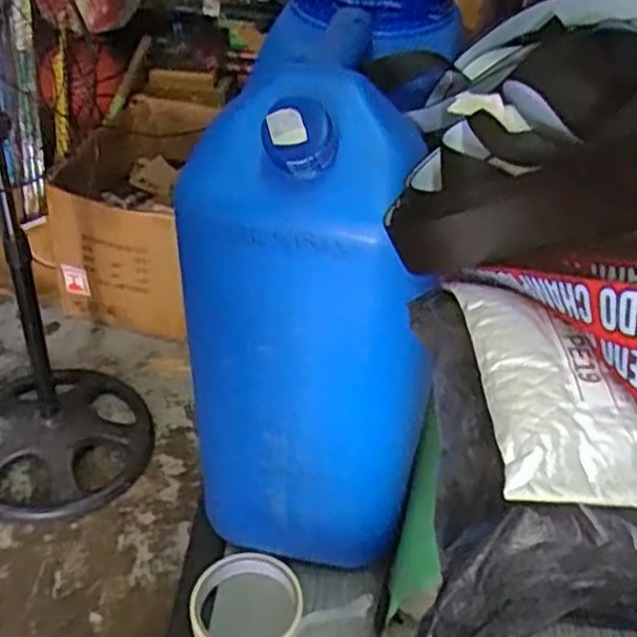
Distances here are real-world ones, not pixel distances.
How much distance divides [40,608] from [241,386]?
1144mm

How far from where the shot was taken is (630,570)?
31.4 cm

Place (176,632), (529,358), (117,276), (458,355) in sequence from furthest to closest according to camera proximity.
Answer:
(117,276) > (176,632) > (458,355) > (529,358)

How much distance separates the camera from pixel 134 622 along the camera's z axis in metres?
1.463

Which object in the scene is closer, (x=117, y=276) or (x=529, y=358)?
(x=529, y=358)

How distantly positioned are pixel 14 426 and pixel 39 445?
8.9 cm

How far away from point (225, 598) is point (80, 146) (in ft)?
5.349

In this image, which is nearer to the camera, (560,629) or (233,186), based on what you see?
(560,629)

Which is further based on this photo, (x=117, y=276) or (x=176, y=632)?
(x=117, y=276)

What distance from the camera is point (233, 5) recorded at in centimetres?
200.7

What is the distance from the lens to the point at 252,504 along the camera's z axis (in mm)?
647

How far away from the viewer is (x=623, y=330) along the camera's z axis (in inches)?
11.42

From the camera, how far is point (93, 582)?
1.534m

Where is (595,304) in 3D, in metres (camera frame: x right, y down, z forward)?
(0.106, -0.005, 0.300)

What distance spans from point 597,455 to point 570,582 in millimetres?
73

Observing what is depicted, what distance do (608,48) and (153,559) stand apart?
1.385m

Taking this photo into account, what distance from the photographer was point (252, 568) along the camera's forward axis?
672 millimetres

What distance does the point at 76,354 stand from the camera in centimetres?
207.0

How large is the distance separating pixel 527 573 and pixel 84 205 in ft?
5.708

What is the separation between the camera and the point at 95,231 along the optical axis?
6.348 ft

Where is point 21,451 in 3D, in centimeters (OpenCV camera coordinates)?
(-63.5, 28.4, 171.8)

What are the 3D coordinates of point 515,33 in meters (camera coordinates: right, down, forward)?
(0.137, -0.199, 0.541)

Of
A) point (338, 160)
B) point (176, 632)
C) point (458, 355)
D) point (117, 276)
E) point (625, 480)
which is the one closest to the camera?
point (625, 480)
